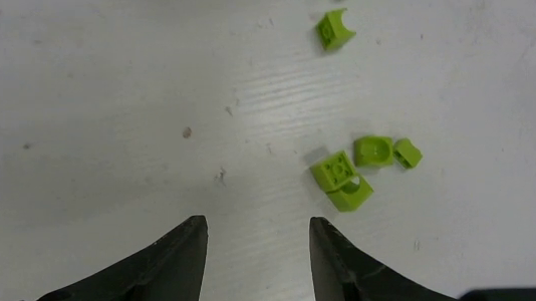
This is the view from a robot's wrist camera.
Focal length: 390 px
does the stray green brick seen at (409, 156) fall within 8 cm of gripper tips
no
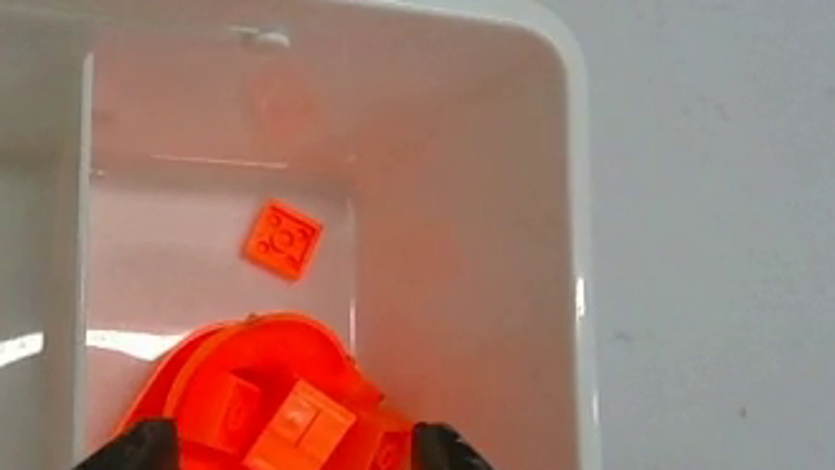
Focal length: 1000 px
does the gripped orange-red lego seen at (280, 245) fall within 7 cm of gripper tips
no
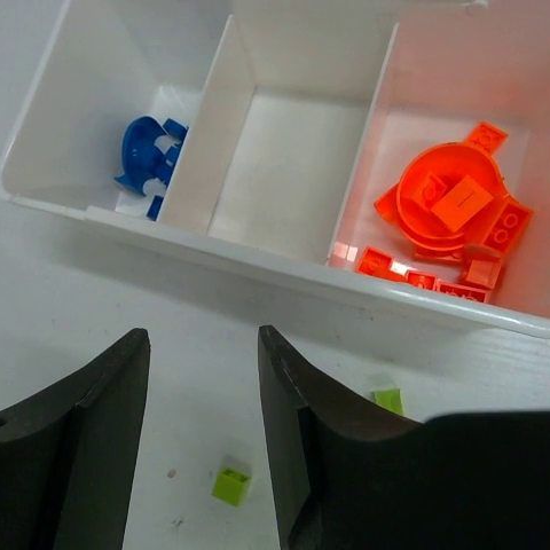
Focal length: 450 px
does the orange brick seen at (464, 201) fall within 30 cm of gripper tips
yes
